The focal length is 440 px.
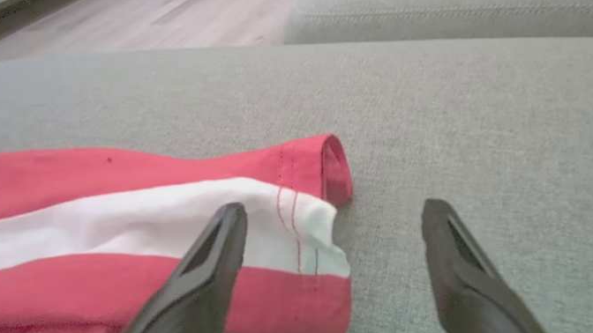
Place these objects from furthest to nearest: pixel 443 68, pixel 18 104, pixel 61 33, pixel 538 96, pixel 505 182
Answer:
pixel 61 33 → pixel 18 104 → pixel 443 68 → pixel 538 96 → pixel 505 182

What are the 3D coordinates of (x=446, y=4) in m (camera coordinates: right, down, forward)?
(0.182, -0.197, 0.519)

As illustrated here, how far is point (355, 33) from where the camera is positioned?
22.21 inches

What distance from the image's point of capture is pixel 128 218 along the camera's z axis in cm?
15.0

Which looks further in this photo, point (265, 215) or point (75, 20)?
point (75, 20)

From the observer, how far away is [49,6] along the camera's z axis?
2.437 metres

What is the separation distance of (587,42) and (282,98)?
22.9 cm

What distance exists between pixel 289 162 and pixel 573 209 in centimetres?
12.0

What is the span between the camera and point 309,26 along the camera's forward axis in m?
0.592

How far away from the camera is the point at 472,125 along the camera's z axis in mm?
230

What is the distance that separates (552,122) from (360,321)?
153 millimetres

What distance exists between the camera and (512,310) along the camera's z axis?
0.233ft

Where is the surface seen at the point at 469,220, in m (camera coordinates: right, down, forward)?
(0.073, 0.023, 0.178)

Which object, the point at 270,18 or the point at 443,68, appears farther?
the point at 270,18

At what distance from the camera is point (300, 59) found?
13.78 inches

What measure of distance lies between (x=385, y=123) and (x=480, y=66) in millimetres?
97

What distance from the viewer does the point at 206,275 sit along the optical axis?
8.4 cm

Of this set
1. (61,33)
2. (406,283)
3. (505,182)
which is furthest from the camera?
(61,33)

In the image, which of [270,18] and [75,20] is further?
[75,20]

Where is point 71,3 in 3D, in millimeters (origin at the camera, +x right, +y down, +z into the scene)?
(-1206, -882, 2430)

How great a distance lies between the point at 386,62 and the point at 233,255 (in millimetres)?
257

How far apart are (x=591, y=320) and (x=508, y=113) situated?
0.129m

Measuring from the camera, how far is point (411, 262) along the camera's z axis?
0.168 meters
